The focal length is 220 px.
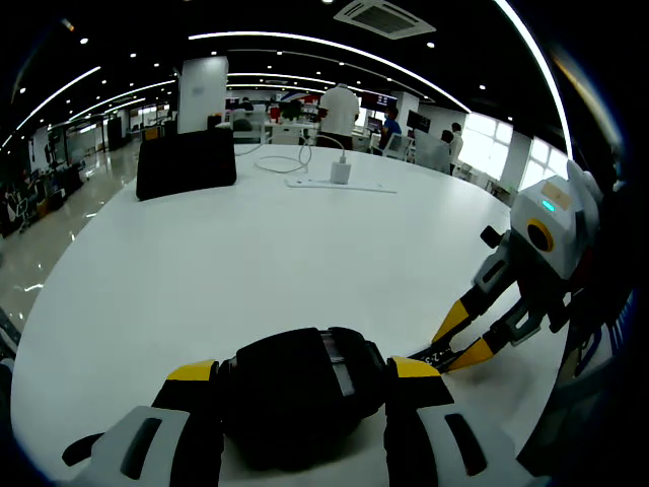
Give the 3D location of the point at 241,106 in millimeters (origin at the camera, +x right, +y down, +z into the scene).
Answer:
(-1796, -3893, 4350)

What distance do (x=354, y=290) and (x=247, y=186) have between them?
325 mm

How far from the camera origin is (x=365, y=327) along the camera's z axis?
0.617 ft

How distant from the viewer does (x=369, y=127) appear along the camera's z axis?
331.8cm

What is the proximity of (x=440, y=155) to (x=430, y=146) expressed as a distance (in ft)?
0.50

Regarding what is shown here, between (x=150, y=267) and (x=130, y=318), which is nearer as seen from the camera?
(x=130, y=318)

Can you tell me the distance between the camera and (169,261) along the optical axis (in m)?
0.22

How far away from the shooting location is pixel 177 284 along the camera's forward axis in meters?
0.19

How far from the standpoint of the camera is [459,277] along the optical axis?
0.886ft

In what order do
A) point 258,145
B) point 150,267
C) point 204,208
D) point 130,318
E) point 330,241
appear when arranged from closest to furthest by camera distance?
point 130,318 < point 150,267 < point 330,241 < point 204,208 < point 258,145

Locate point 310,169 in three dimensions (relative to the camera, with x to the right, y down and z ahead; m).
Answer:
(-0.002, -0.247, 0.578)

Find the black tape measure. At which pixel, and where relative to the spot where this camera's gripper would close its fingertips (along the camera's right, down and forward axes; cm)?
[301,394], offset (-0.7, -1.2, -5.3)

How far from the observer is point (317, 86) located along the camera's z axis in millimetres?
4838

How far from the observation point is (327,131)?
2.79 metres

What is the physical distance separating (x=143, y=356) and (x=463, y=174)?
6260 millimetres

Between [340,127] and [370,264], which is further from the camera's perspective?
[340,127]

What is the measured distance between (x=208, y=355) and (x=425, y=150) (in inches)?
69.53

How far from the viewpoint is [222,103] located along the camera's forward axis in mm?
3861
